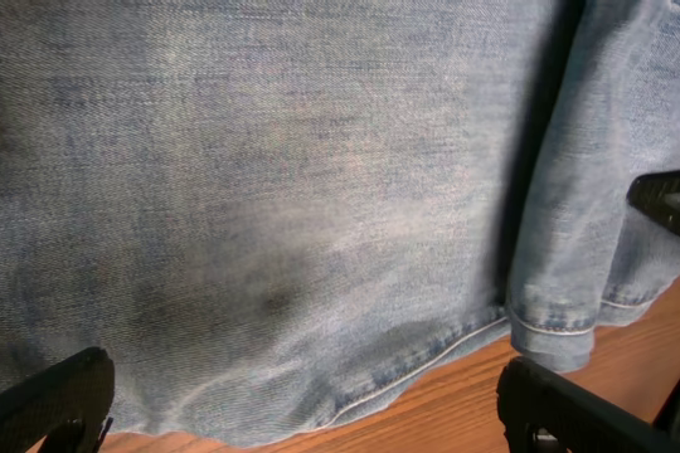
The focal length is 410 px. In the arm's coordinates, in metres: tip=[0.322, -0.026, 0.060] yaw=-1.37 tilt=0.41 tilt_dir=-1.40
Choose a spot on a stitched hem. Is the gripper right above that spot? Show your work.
Stitched hem: pixel (553, 330)
Going straight down, the gripper lands at: (231, 236)
Error right in the picture ≈ 0.162 m
Error up in the picture ≈ -0.073 m
Picture right, in the arm's axes = (cos(yaw), sin(yaw)) = (cos(-1.37), sin(-1.37)) = (0.199, -0.980)
Picture up, in the arm's axes = (-sin(yaw), cos(yaw)) = (0.980, 0.199)
Move = error right · picture right + error up · picture up = 0.162 · (0.199, -0.980) + (-0.073) · (0.980, 0.199) = (-0.039, -0.173) m
New position = tip + move = (0.322, -0.026) + (-0.039, -0.173) = (0.283, -0.199) m
Distance to move = √((-0.039)² + (-0.173)²) = 0.177 m
Lined up (within 0.02 m)? 0.177 ≥ 0.02, so no
